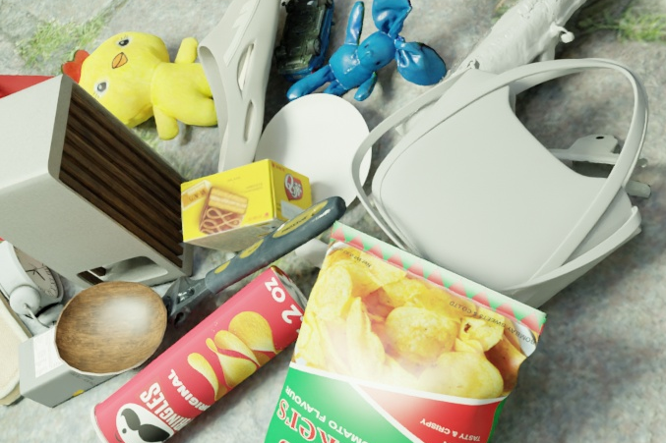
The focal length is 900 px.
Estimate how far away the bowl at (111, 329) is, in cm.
87.9
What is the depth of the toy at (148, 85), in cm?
106.2
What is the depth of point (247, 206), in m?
0.852
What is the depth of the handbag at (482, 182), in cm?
72.7
